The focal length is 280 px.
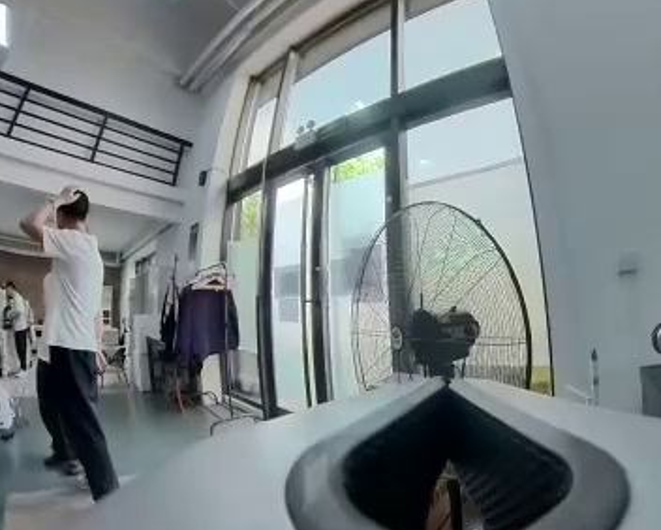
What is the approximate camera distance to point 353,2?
8.398ft

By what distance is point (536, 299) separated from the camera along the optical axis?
1215mm

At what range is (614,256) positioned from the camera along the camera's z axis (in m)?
0.768

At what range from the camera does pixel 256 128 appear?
12.009ft

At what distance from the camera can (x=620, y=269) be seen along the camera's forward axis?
0.749 meters

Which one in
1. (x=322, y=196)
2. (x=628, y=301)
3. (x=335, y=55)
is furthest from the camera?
(x=335, y=55)

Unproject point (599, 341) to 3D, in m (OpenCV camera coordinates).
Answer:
(1.058, 0.352, 0.796)

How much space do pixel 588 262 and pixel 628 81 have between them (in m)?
0.954

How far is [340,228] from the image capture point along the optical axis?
2328 mm

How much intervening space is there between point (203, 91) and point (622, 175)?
5599mm

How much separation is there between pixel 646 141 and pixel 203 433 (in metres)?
3.706

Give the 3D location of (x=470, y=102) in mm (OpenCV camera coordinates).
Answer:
(883, -1130, 1592)

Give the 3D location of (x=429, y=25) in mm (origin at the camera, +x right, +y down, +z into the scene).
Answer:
(697, -2134, 1933)

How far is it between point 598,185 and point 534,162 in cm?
32.3

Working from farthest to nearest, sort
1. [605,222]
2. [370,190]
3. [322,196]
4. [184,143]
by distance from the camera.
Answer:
1. [184,143]
2. [322,196]
3. [370,190]
4. [605,222]

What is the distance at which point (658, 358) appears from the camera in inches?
23.90

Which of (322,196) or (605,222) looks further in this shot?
(322,196)

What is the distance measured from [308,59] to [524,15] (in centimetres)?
271.7

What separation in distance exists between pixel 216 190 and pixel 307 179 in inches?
62.39

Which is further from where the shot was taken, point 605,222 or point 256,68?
point 256,68

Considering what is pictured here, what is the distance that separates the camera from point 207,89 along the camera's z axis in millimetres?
4398

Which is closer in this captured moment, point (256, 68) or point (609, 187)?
point (609, 187)

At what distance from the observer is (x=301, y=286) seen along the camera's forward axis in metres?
2.504
